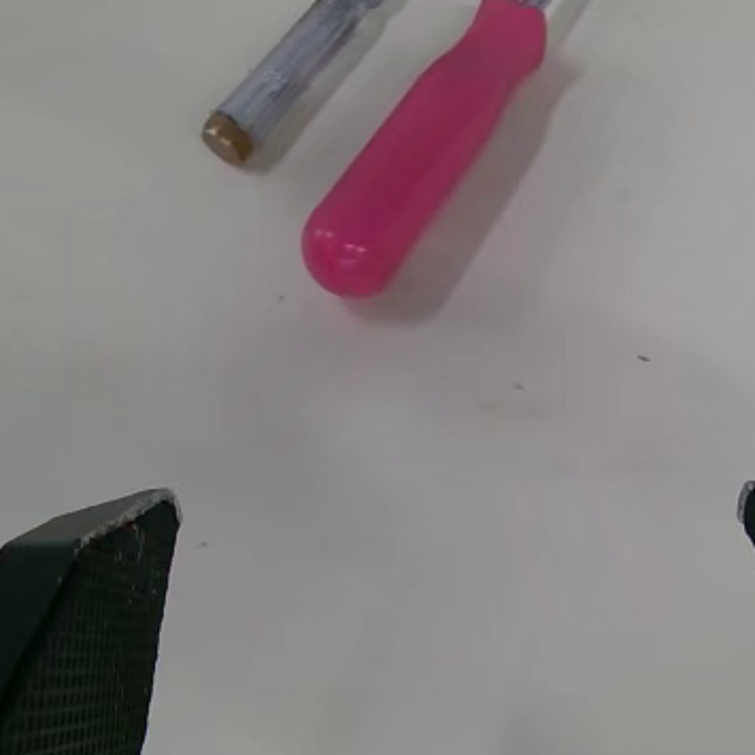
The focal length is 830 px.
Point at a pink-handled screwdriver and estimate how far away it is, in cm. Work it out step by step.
Position in the image: (375, 213)
Endpoints: (417, 83), (490, 134)
Span in the image = √((490 − 417)² + (134 − 83)²) = 89 px
Physical span ≈ 2.1 cm
Depth = focal length × physical span / span in the image = 830 × 2.1 / 89 = 19.6 cm
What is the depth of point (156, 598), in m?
0.094
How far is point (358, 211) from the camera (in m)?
0.184
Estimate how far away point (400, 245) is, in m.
0.185
